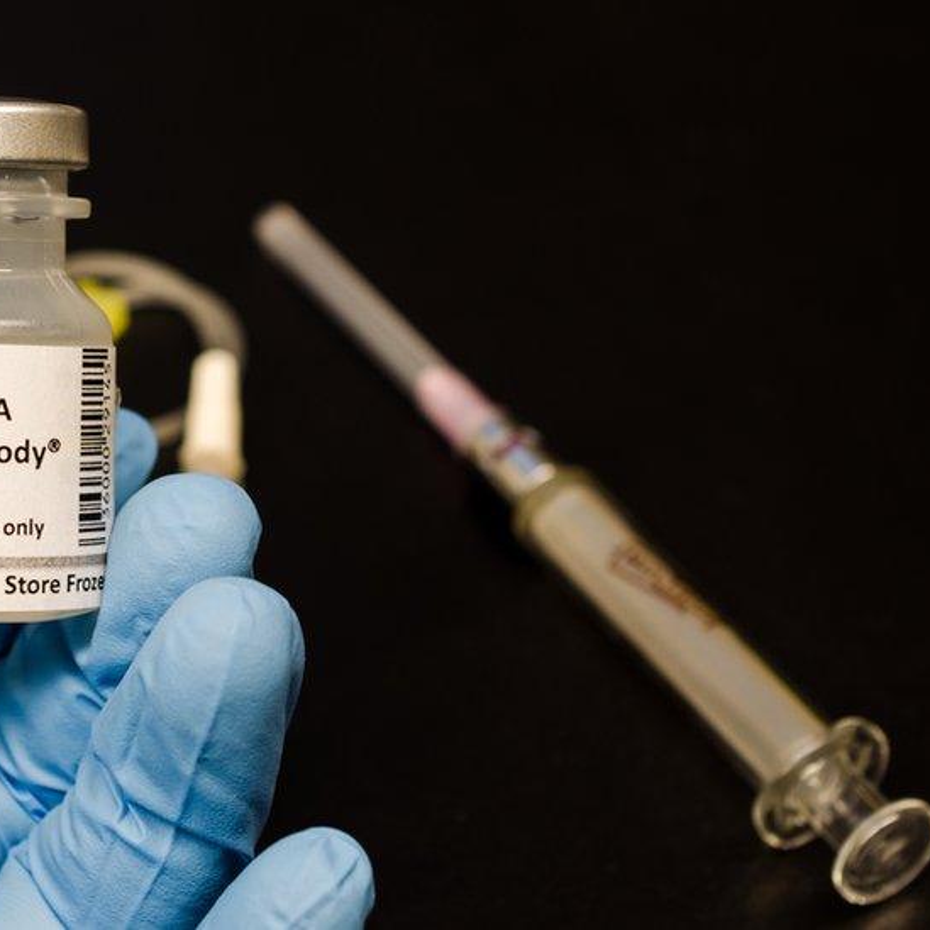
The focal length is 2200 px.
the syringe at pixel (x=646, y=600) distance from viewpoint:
12 inches
